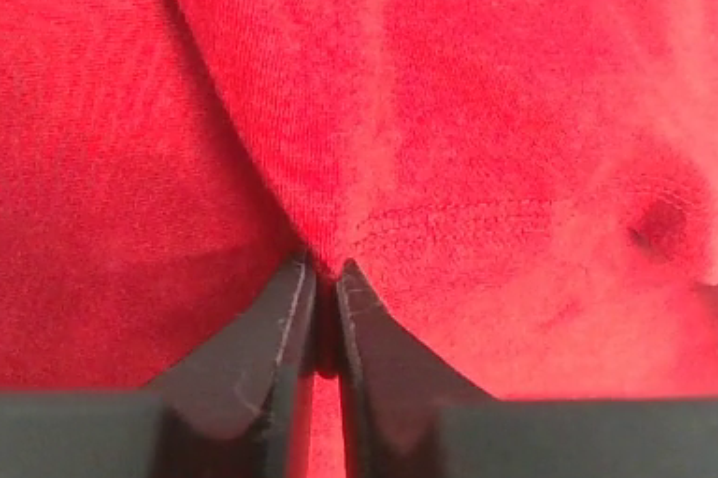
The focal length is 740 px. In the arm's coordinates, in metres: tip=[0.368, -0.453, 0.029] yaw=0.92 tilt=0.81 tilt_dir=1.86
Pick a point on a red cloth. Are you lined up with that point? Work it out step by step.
Red cloth: pixel (511, 17)
Where the gripper would land if it went straight down: (312, 267)
Gap right in the image ≈ 0.047 m
Gap up in the image ≈ 0.051 m
Image right, in the arm's axes = (cos(yaw), sin(yaw)) = (cos(0.92), sin(0.92)) = (0.606, 0.796)
Image up, in the arm's axes = (-sin(yaw), cos(yaw)) = (-0.796, 0.606)
Move = gap right × image right + gap up × image up = 0.047 × (0.606, 0.796) + 0.051 × (-0.796, 0.606) = (-0.012, 0.068) m
Goal = tip + move = (0.368, -0.453) + (-0.012, 0.068) = (0.356, -0.385) m
Distance to move = √((-0.012)² + 0.068²) = 0.069 m
Lined up (within 0.02 m)? 0.069 ≥ 0.02, so no
